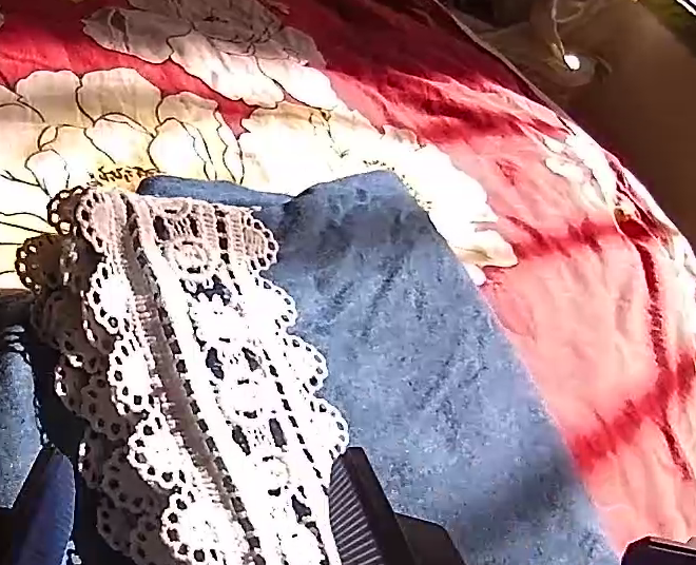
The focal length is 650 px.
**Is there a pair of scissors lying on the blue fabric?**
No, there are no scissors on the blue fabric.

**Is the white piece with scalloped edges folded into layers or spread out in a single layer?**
Folded into layers

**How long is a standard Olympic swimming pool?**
50 metres

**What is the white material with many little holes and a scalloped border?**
It is a piece of lace trim.

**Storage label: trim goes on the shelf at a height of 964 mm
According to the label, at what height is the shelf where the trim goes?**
The shelf is at a height of 964 mm.

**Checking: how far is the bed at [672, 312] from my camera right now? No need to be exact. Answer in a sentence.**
Seen from the camera, the bed at [672, 312] lies at a depth of 390mm.

